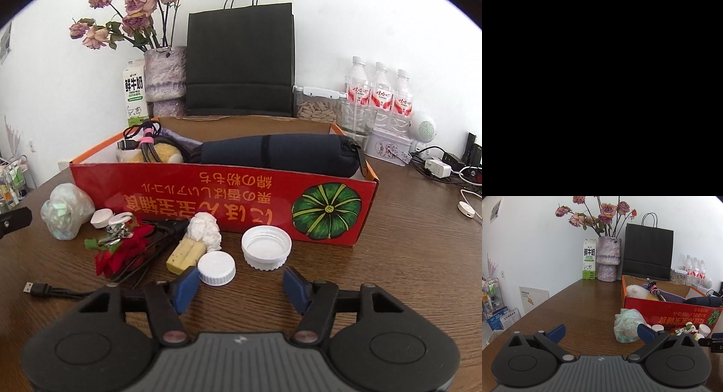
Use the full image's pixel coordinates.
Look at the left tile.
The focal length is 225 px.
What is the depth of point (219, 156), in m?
0.172
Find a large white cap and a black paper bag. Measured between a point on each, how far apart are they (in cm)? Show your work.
Large white cap: pixel (267, 247), depth ~ 18.0 cm
Black paper bag: pixel (241, 57), depth ~ 40.3 cm
Gap in the image plane ~ 37.8 cm
Depth gap = 40.3 - 18.0 = 22.3 cm
Distance = sqrt(gap in the image plane**2 + depth gap**2) = sqrt(37.8**2 + 22.3**2) = 43.9 cm
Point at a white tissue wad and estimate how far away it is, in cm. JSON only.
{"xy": [205, 229], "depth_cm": 19.1}
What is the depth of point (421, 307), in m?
0.133
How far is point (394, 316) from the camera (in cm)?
5.6
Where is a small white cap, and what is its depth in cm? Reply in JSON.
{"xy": [217, 268], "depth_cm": 16.8}
